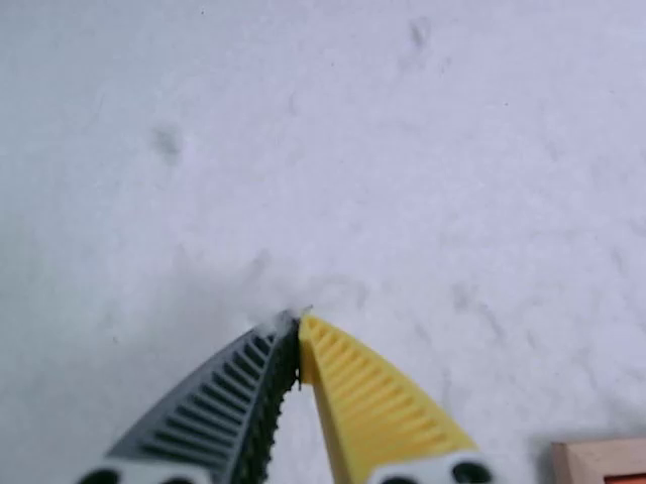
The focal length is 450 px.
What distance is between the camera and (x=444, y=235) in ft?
0.552

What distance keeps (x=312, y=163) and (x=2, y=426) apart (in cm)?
13.4

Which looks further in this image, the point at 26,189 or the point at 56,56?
the point at 56,56

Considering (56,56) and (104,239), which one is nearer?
(104,239)

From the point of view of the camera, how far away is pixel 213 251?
16.3 centimetres

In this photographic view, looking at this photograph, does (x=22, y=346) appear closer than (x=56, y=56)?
Yes

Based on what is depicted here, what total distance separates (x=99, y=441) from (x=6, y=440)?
0.094 ft

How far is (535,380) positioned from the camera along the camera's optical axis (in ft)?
0.494

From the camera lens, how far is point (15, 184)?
0.556 ft

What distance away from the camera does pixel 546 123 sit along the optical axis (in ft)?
0.616

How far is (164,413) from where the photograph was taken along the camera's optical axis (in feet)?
0.289

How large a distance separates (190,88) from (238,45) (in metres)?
0.029

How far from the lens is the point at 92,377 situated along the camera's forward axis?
5.74 inches

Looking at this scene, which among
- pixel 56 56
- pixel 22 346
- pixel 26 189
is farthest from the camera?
pixel 56 56

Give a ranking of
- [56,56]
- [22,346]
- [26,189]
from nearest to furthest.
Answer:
[22,346]
[26,189]
[56,56]

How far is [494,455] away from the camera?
142 millimetres

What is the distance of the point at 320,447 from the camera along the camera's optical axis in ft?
0.463

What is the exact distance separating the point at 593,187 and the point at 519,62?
2.52 inches

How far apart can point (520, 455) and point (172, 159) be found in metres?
0.158

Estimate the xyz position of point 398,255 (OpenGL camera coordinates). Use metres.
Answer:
(0.027, -0.005, -0.165)

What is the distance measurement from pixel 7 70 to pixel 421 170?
17.4cm

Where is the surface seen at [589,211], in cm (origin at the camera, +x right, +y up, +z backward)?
(10.1, 1.2, -17.4)

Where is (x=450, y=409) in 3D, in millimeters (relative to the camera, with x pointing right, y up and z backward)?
(41, -53, -146)
